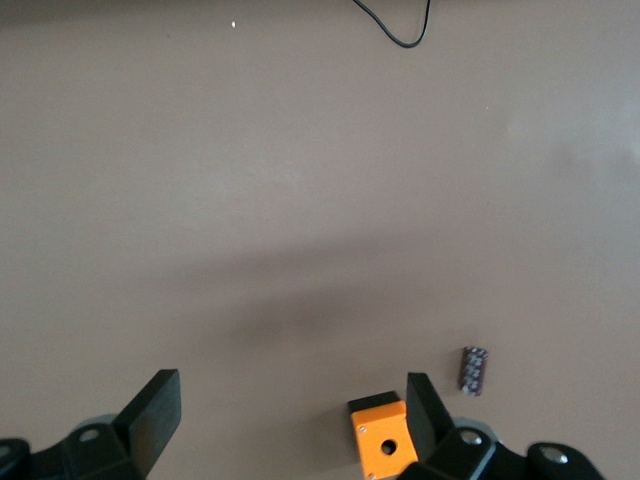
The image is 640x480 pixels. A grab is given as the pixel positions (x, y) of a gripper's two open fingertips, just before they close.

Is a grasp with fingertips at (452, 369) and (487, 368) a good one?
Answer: Yes

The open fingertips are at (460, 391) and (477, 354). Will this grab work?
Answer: No

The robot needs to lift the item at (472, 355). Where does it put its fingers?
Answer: [[451, 374], [485, 379]]

